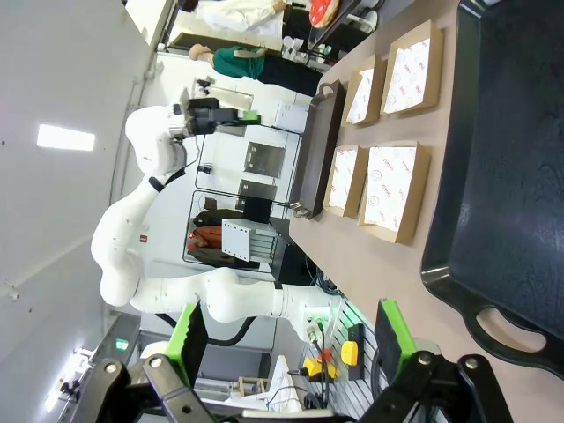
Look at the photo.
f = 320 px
Operator: Work out which of the black tray @ <511, 176> and the spot at pixel <529, 302> is closer to the camera.
Robot: the spot at pixel <529, 302>
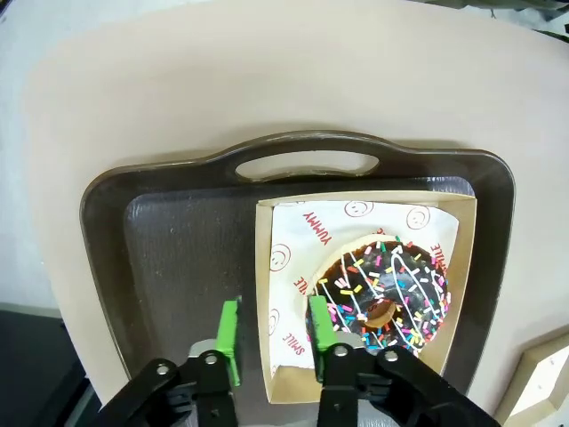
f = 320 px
Operator: Work out which of the spot at pixel <102, 67> and the spot at pixel <467, 333> is closer to the camera.
Robot: the spot at pixel <102, 67>
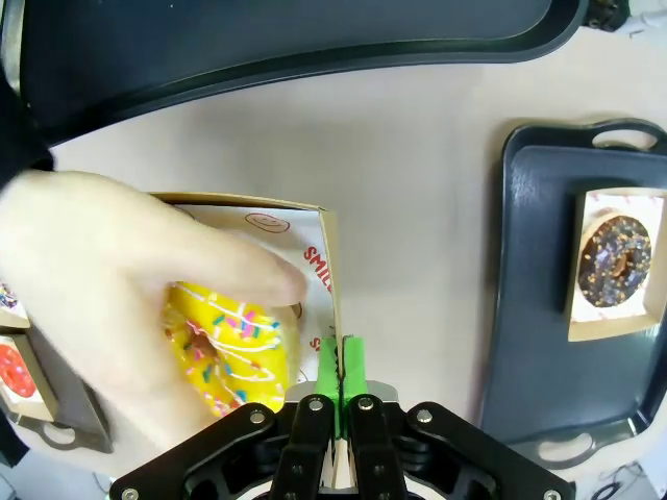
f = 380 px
Operator: Work out which of the spot at pixel <225, 222> and the spot at pixel <507, 200> is closer to the camera.
Robot: the spot at pixel <225, 222>
